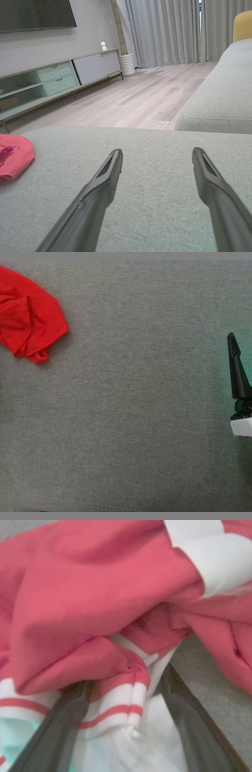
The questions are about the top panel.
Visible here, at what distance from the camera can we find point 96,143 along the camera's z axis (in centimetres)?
34.8

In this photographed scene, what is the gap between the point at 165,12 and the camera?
3130 mm

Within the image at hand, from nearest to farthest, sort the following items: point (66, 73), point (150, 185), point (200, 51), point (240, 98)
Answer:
point (150, 185)
point (240, 98)
point (66, 73)
point (200, 51)

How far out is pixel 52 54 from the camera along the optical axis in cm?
243.4

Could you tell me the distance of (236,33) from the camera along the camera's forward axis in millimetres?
2063

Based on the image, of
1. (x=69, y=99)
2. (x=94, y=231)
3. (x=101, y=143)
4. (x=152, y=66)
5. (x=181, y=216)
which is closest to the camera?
(x=94, y=231)

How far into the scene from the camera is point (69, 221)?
6.6cm

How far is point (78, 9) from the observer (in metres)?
2.691

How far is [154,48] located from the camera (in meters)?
3.512

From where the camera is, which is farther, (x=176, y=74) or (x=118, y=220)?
(x=176, y=74)

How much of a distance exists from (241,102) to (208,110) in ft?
0.278

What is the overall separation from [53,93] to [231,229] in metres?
2.238

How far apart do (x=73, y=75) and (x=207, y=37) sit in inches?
91.47

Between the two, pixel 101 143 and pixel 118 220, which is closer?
pixel 118 220

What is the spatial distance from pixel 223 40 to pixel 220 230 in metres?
3.517

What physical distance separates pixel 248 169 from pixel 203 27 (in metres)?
3.429

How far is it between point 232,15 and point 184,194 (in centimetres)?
344.0

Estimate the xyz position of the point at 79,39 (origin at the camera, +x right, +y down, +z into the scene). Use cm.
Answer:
(-65.6, -124.6, 273.5)

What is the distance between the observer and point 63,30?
2.543 m

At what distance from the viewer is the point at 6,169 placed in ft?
0.940

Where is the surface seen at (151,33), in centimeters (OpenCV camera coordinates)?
(49.6, -178.6, 341.9)

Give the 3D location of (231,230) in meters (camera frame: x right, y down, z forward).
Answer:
(0.039, 0.039, 0.055)
